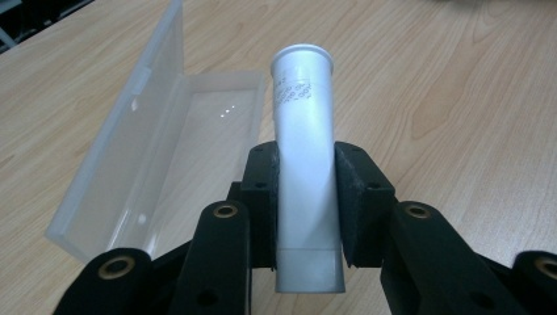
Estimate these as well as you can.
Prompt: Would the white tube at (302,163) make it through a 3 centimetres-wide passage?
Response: Yes.

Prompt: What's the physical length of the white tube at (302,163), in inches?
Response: 3.0 inches.

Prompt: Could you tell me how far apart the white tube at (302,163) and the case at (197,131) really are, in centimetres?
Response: 16.9 centimetres.

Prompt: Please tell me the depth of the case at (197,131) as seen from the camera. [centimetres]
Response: 23.8 centimetres.

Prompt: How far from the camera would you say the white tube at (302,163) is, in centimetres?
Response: 8.8 centimetres.

